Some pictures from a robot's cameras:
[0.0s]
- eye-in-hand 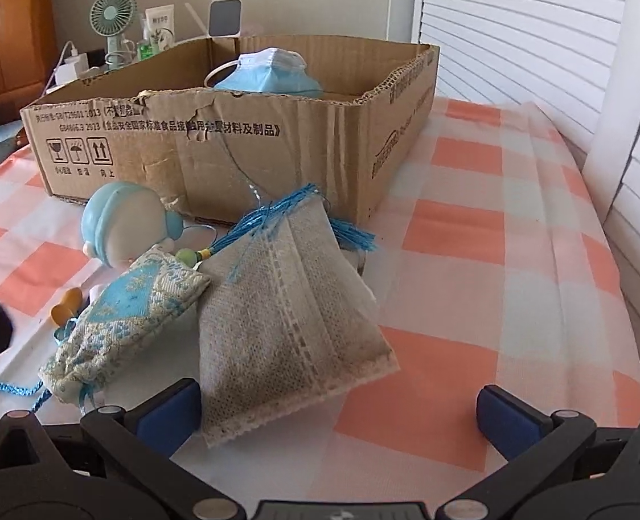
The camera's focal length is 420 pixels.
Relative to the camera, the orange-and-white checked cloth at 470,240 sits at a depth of 23 centimetres.
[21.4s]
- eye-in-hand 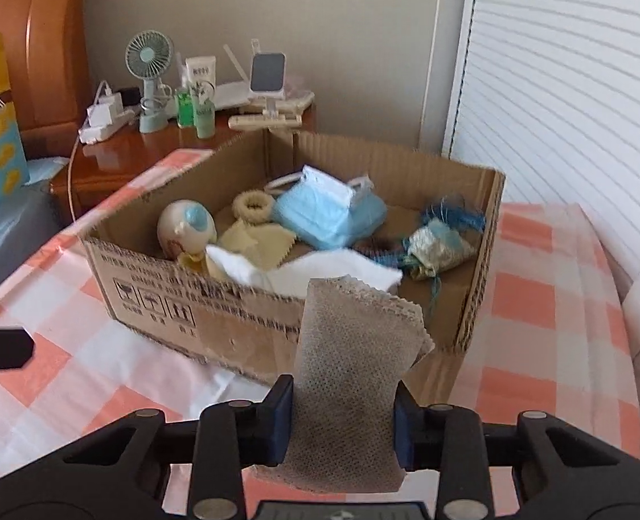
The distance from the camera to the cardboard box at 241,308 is 22 centimetres.
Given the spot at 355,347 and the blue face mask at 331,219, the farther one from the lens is the blue face mask at 331,219.
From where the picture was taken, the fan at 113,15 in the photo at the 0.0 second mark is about 70 centimetres away.
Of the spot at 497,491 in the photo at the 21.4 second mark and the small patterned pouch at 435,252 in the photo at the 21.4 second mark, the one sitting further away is the small patterned pouch at 435,252 in the photo at the 21.4 second mark.
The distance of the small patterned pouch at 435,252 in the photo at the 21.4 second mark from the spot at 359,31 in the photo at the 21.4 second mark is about 79 centimetres.
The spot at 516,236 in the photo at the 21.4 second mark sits 40 centimetres from the camera.
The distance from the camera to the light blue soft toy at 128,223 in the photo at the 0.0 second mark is 19 centimetres.
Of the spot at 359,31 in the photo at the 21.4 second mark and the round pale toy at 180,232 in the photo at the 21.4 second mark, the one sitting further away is the spot at 359,31 in the photo at the 21.4 second mark.
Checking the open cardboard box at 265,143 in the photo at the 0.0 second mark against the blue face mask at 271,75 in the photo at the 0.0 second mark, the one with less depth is the open cardboard box.
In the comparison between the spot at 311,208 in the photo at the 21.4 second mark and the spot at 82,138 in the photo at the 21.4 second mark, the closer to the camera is the spot at 311,208 in the photo at the 21.4 second mark.
